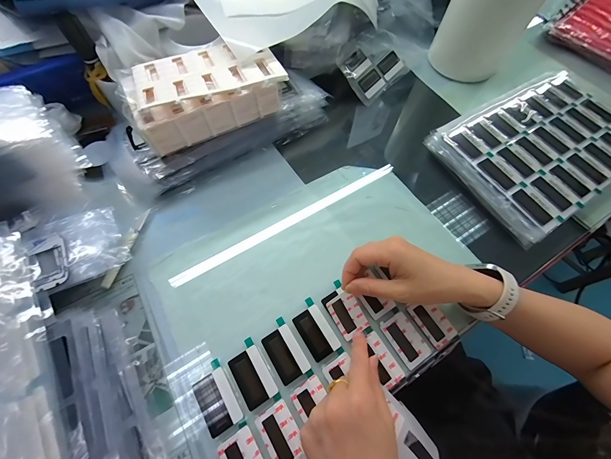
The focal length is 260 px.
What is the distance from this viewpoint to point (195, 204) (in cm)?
36.9

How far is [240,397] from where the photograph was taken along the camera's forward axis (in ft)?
0.895

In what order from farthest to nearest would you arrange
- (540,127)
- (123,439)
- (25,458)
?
(540,127) → (123,439) → (25,458)

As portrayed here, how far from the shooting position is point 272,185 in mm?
389

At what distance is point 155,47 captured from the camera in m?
0.371

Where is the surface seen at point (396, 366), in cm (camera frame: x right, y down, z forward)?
(10.1, 15.1, 29.0)

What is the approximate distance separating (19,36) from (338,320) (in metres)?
0.542

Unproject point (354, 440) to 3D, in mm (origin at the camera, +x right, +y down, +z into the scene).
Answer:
(38, 167, 208)

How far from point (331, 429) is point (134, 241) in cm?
31.2

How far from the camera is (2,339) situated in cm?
19.9

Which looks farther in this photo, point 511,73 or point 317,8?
point 511,73

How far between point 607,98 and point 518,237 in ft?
1.235

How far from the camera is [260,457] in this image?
252mm

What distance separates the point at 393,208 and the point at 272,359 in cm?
25.6

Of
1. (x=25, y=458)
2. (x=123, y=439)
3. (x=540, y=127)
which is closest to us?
(x=25, y=458)

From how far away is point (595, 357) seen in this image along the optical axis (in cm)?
28.3

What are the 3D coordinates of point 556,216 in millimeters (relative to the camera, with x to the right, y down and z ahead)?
(333, -17, 348)

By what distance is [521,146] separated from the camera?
39.5 cm

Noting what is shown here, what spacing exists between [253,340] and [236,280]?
7.5cm

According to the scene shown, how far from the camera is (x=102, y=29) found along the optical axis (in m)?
0.334

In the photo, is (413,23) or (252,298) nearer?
(252,298)

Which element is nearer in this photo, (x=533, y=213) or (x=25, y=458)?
(x=25, y=458)

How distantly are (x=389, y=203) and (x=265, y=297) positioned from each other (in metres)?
0.220
